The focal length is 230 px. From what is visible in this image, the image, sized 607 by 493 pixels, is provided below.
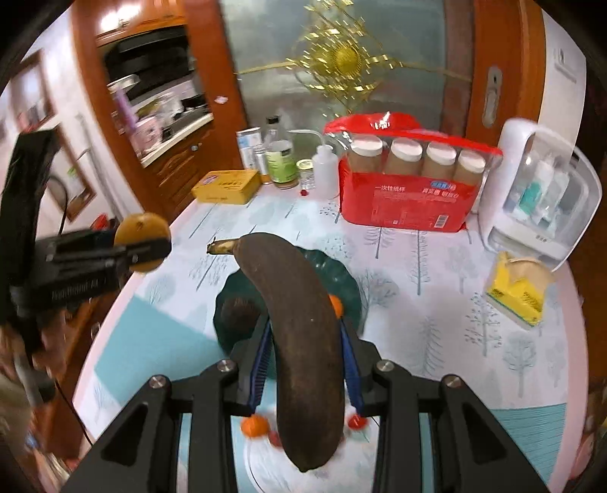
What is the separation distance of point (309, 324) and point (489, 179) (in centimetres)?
50.6

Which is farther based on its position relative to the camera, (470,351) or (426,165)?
(426,165)

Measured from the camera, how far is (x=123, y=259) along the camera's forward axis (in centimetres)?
11.5

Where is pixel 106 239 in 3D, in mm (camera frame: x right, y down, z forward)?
(-181, -19, 154)

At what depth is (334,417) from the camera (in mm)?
88

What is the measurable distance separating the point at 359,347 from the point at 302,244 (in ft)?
1.252

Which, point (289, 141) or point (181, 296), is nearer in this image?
point (181, 296)

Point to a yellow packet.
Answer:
(518, 290)

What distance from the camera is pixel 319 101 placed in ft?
1.629

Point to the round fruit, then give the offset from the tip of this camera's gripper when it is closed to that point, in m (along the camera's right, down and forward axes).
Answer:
(143, 230), offset (-0.133, -0.062, 0.026)

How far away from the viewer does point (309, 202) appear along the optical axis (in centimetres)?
54.9

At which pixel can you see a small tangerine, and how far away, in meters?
[254, 424], 0.238 meters

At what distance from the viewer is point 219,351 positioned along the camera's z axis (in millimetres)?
342

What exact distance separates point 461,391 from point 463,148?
0.402 meters

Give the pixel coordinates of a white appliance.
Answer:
(543, 197)

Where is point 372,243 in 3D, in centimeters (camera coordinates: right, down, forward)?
(13.5, -3.5, 44.6)

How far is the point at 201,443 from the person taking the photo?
1.69 inches

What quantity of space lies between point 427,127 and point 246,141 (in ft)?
1.611

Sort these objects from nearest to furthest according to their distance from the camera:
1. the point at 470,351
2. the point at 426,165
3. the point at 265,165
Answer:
the point at 470,351 → the point at 426,165 → the point at 265,165

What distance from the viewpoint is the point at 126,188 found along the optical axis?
3.567 ft

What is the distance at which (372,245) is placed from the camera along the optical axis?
44.1cm

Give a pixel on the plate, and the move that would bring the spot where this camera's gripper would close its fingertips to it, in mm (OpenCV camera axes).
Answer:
(350, 289), offset (73, 9, 237)

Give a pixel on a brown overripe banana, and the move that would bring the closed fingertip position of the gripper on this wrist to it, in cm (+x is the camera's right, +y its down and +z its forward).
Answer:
(295,327), offset (-0.5, -0.7, -2.8)
